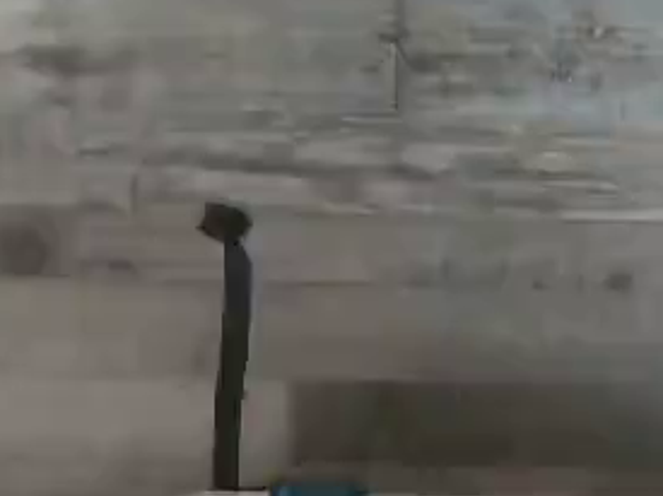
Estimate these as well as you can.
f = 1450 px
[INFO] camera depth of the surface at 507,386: 38.3 in
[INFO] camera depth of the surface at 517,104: 38.7 in
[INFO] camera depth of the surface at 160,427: 39.5 in
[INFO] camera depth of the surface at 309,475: 38.9 in
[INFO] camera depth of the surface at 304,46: 39.5 in
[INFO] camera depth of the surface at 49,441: 39.9 in
